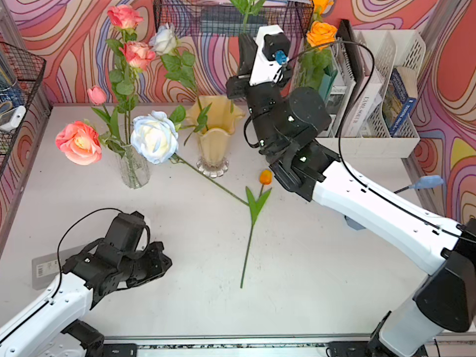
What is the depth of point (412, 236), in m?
0.456
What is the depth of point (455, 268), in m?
0.420
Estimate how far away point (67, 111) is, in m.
1.254
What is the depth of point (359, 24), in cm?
104.6
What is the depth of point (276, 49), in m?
0.502
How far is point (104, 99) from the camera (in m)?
0.827
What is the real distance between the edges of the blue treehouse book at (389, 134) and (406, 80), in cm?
16.0
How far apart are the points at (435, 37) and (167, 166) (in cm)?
85.6
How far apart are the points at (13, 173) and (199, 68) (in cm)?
64.5
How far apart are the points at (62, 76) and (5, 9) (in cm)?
26.1
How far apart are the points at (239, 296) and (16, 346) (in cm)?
50.9
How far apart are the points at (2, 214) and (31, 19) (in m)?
0.553
